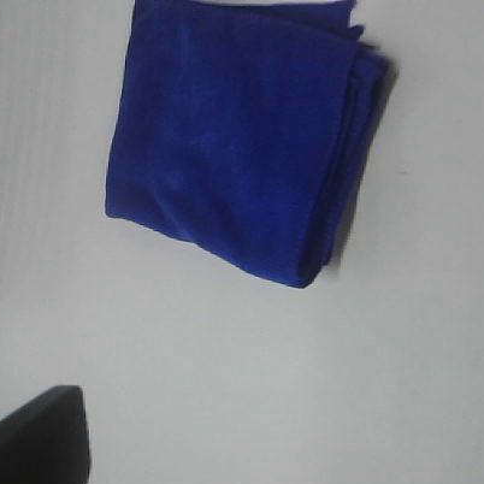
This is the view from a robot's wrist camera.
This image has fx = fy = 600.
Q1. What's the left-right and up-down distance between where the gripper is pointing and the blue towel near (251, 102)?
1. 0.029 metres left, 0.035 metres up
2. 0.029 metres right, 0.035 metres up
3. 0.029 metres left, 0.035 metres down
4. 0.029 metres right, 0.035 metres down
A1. 1

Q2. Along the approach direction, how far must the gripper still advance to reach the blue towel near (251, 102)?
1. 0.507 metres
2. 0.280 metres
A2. 2

